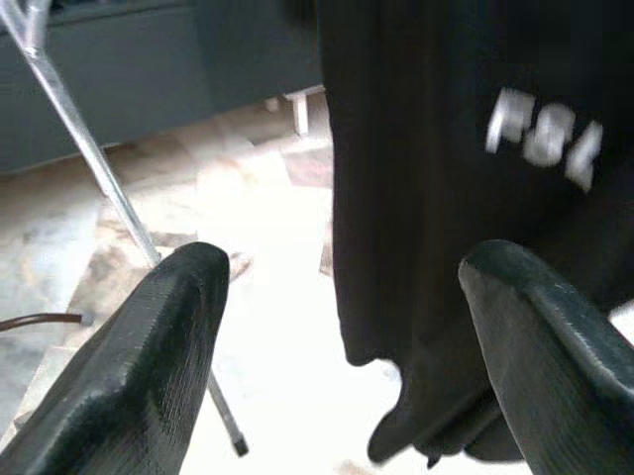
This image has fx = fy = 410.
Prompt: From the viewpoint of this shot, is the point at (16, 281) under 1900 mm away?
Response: Yes.

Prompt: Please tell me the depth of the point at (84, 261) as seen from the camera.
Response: 1122 mm.

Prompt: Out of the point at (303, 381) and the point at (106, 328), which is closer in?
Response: The point at (106, 328).

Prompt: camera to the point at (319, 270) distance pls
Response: 1098 mm.

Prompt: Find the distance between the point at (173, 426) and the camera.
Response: 66 mm.

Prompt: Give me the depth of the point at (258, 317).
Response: 993 mm.

